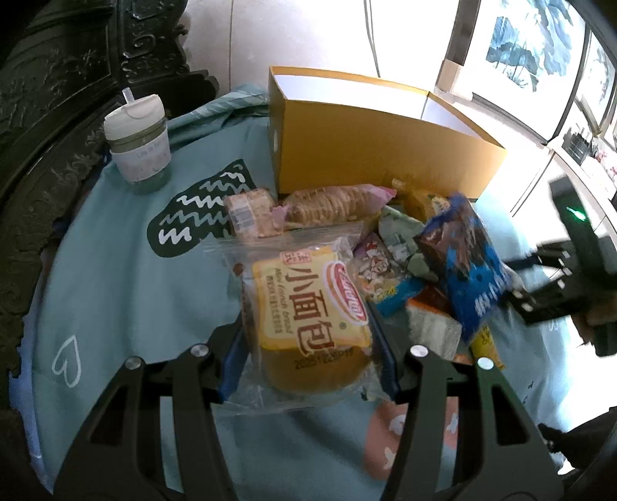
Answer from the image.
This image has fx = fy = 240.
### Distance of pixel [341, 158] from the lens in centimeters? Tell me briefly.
21.9 centimetres or so.

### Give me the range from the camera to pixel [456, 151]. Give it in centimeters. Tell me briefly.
22.4 centimetres, roughly.

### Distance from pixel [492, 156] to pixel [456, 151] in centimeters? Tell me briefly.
The distance is about 7.9 centimetres.

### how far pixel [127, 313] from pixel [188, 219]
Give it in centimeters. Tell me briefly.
It's about 11.9 centimetres.

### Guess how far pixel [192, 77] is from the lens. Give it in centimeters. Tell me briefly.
Its depth is about 29.1 centimetres.

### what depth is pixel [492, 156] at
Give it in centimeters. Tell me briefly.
Estimated at 23.4 centimetres.

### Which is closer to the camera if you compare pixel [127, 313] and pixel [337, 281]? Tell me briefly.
Pixel [337, 281].

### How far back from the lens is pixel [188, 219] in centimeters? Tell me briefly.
It's about 23.1 centimetres away.

